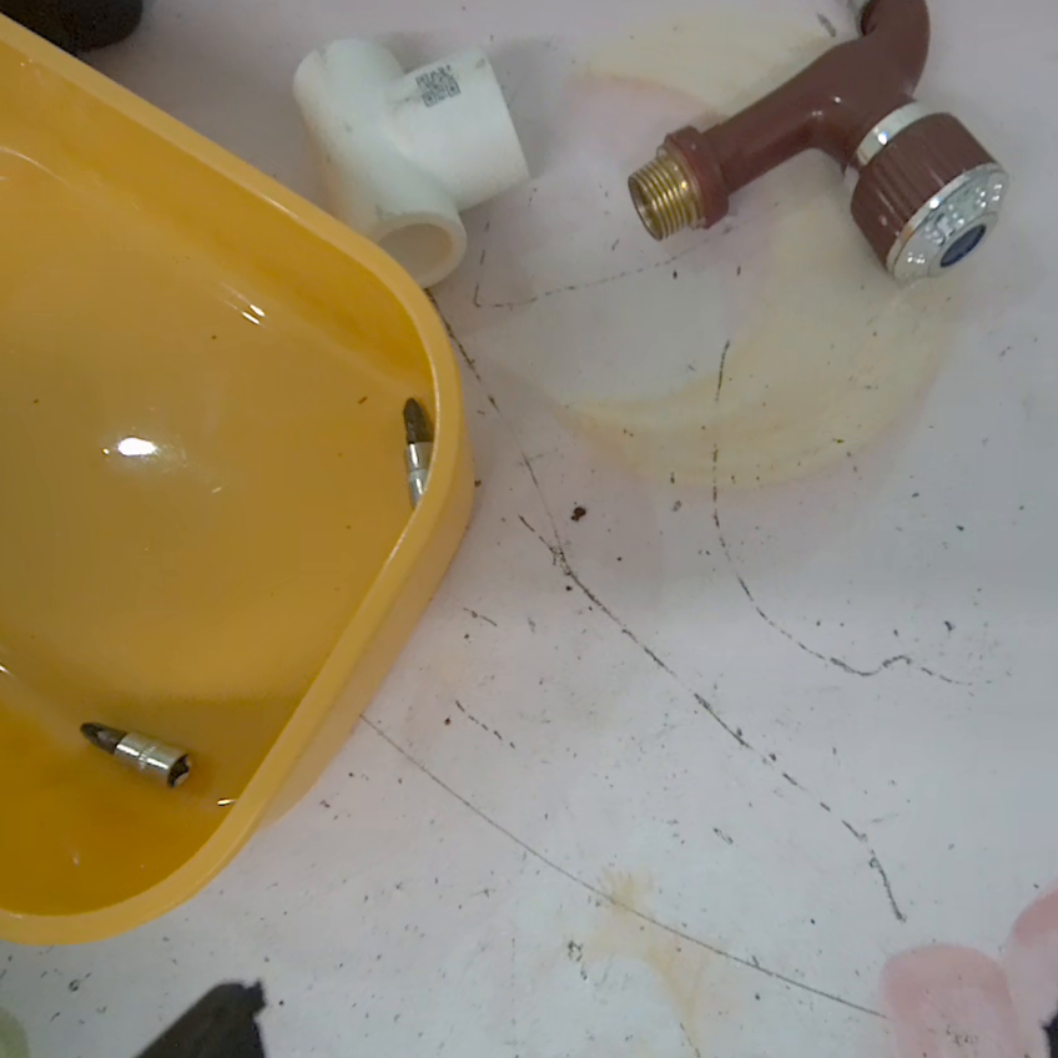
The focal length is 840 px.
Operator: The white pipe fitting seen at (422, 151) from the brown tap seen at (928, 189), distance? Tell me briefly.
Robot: 5.5 inches
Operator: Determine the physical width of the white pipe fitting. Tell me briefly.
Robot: Somewhere near 2.2 inches.
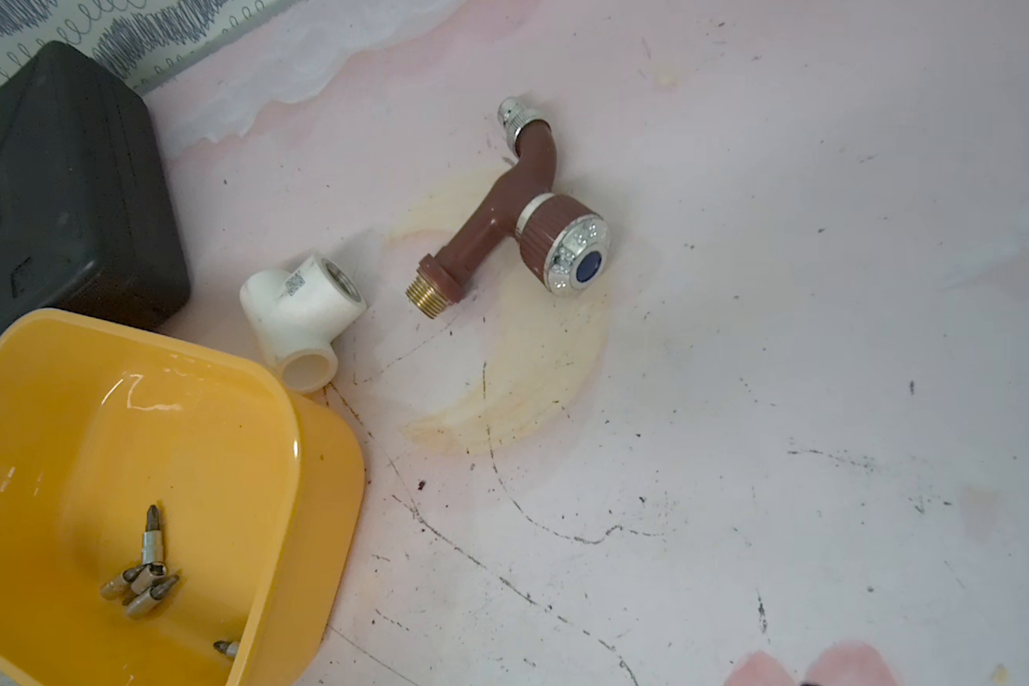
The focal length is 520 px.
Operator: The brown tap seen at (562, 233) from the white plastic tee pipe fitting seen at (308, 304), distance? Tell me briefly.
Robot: 5.5 inches
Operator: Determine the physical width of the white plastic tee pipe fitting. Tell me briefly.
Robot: Somewhere near 2.3 inches.
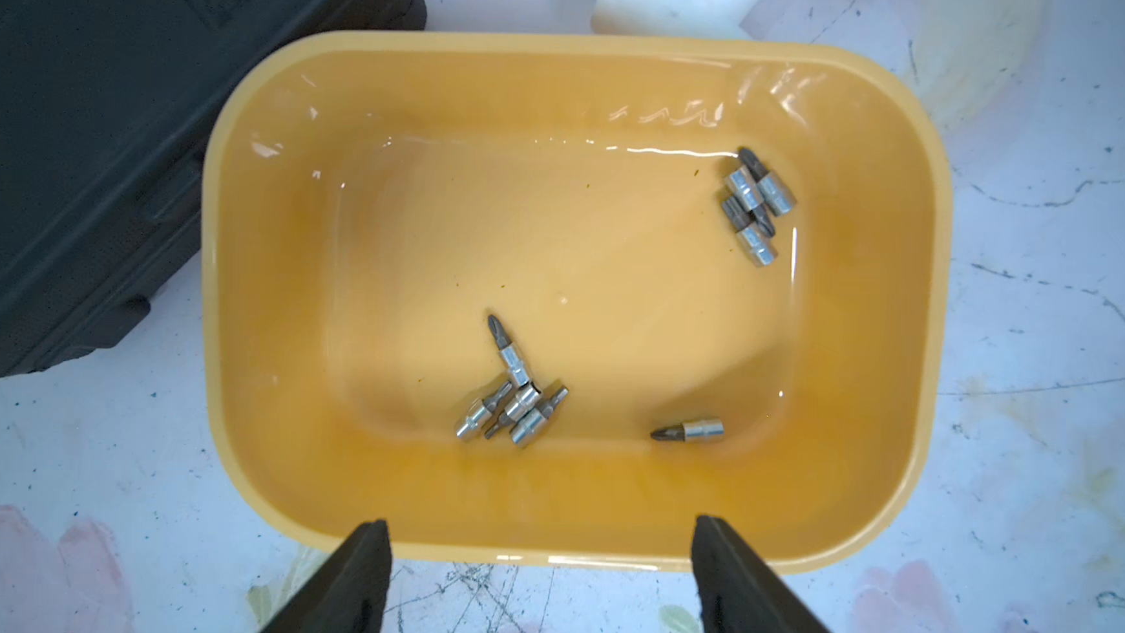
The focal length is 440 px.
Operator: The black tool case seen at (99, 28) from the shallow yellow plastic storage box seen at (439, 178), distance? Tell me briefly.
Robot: 4.7 inches
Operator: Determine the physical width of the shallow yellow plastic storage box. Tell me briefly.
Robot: Somewhere near 6.4 inches.
